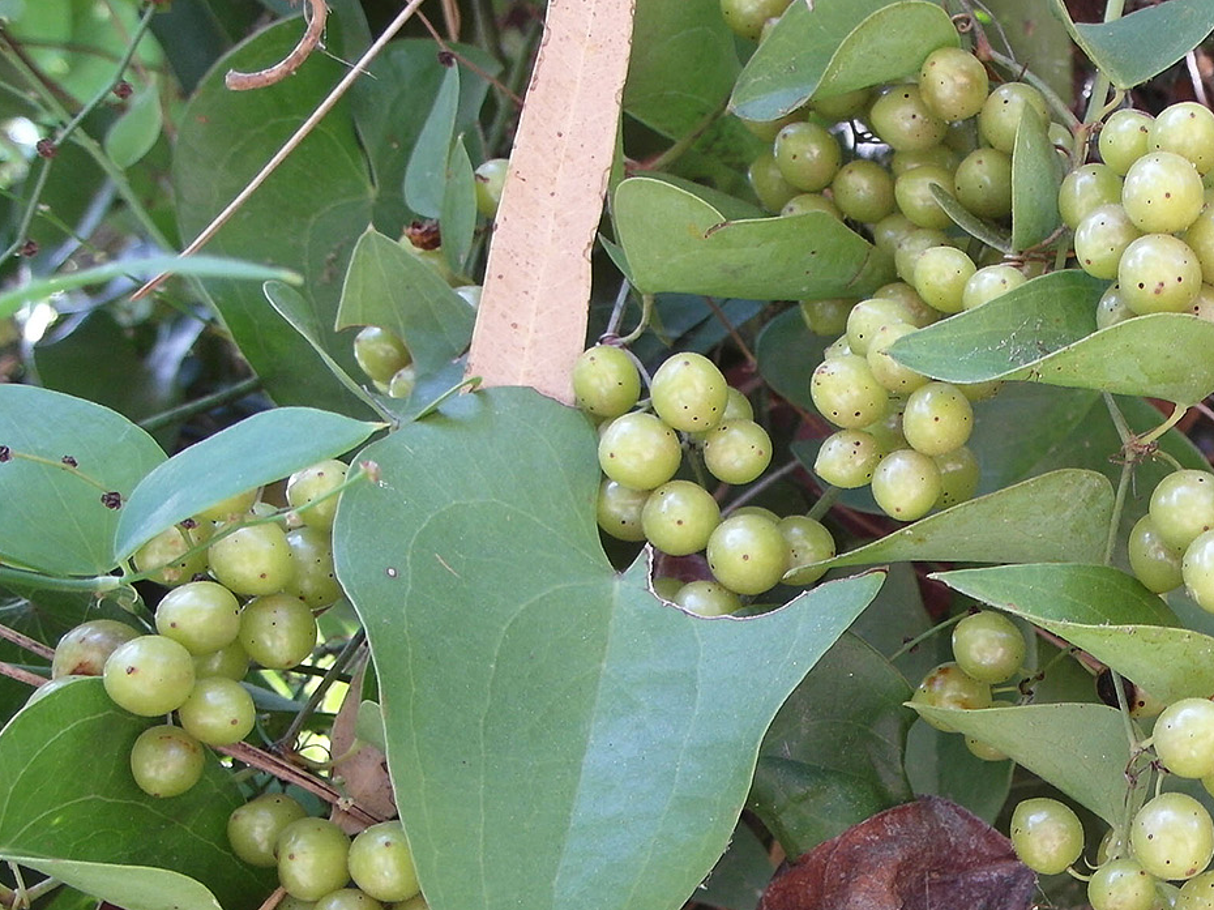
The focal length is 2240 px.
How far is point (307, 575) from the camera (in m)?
0.234
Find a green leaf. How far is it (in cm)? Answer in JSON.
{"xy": [548, 723], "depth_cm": 21.2}
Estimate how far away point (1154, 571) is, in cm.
22.5
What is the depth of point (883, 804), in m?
0.243
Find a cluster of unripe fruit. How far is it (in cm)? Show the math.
Position in the image: (214, 622)
Edges: (133, 776), (336, 461)
Apparent span = √((336 - 133)² + (776 - 461)²) = 375 px
Actual span ≈ 3.8 cm
Distance = focal length × actual span / apparent span = 2240 × 3.8 / 375 = 22.7 cm
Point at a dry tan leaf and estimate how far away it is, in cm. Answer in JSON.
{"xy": [564, 105], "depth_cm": 24.0}
